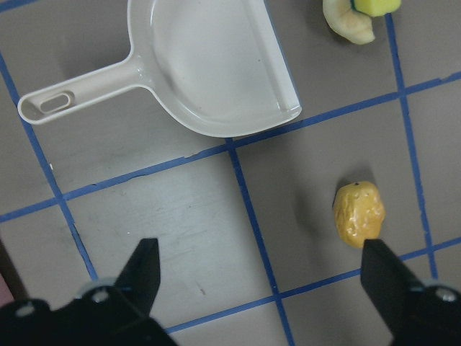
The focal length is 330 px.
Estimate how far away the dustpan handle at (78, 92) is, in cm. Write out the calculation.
Actual size ≈ 15.0 cm
Opposite edges: (19, 114), (139, 71)
Apparent size = √((139 - 19)² + (114 - 71)²) = 127 px
Distance = focal length × actual size / apparent size = 330 × 15.0 / 127 = 39.0 cm
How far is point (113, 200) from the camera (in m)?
0.445
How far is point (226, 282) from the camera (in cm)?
46.5
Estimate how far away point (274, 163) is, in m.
0.451
